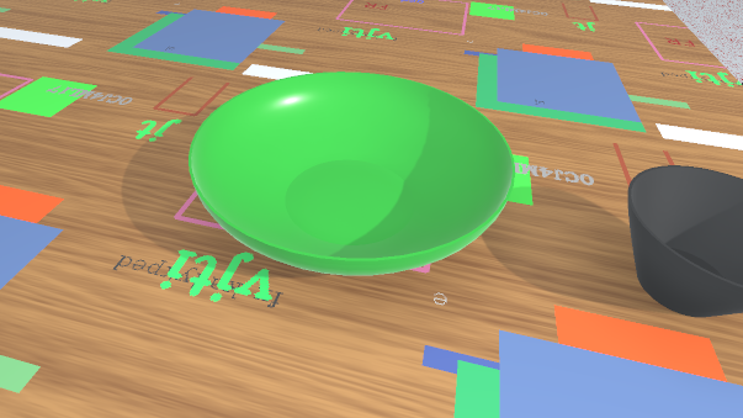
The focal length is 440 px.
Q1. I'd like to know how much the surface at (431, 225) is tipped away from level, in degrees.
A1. 27°

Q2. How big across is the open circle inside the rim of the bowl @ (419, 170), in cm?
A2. 17.6 cm

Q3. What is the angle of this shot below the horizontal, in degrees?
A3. 42°

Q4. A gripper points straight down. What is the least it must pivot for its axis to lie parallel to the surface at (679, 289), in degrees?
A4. 27°

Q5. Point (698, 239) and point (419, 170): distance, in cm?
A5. 15.9 cm

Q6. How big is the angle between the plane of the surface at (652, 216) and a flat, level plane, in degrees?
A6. 62°

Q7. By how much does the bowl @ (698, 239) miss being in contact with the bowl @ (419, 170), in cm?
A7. 5.3 cm

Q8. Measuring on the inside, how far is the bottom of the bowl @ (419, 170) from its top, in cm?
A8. 4.3 cm

